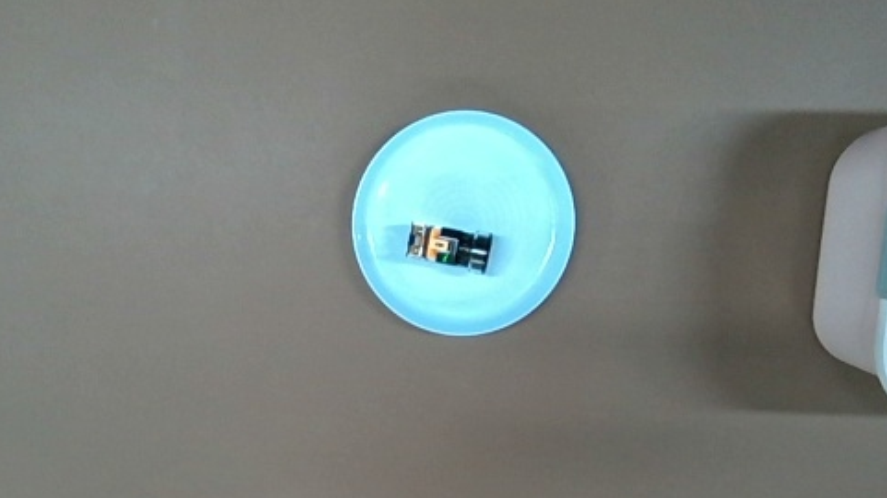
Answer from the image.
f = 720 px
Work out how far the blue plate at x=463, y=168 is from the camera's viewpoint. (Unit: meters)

about 0.602 meters

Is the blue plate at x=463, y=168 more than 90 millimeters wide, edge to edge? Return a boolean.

true

